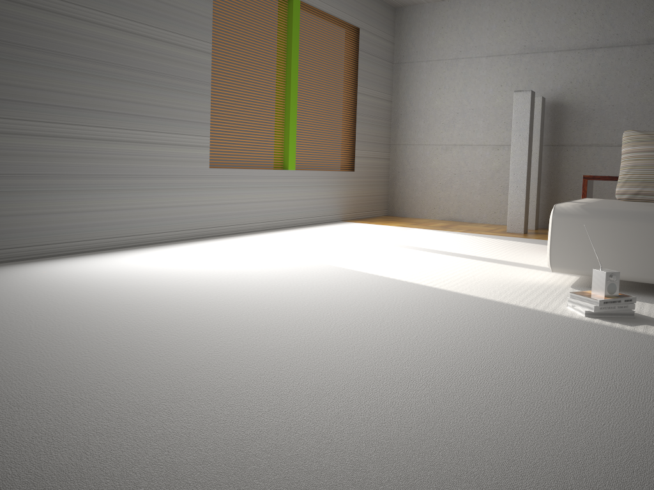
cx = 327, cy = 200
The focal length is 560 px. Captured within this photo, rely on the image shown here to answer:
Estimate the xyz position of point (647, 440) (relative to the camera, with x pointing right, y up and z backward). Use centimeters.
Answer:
(87, -65, -153)

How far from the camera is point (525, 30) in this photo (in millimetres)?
7500

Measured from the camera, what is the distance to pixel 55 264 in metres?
3.79

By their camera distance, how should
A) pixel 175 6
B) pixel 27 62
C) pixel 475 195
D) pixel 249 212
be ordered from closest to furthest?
pixel 27 62, pixel 175 6, pixel 249 212, pixel 475 195

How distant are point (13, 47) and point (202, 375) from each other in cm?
295

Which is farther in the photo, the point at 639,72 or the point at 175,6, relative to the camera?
the point at 639,72

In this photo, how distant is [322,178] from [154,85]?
2.77 meters

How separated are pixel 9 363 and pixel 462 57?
23.7ft

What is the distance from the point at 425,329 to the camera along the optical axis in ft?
8.30

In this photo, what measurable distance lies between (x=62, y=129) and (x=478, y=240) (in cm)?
402

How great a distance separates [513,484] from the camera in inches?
50.9

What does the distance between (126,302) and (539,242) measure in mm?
4431

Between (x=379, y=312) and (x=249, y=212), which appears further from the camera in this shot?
(x=249, y=212)

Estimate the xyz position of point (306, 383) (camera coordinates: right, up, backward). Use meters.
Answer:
(-0.07, -0.60, -1.86)

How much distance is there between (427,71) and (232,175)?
154 inches

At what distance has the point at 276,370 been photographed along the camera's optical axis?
6.44ft

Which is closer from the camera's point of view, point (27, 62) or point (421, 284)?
point (421, 284)

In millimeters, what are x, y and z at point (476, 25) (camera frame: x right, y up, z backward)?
(2073, 2421, -7846)

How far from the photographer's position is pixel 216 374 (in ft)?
6.26

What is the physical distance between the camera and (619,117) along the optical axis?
22.8 feet

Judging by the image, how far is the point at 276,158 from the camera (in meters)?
6.35

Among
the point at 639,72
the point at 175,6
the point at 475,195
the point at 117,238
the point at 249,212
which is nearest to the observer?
the point at 117,238

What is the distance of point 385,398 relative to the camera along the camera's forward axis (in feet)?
5.75
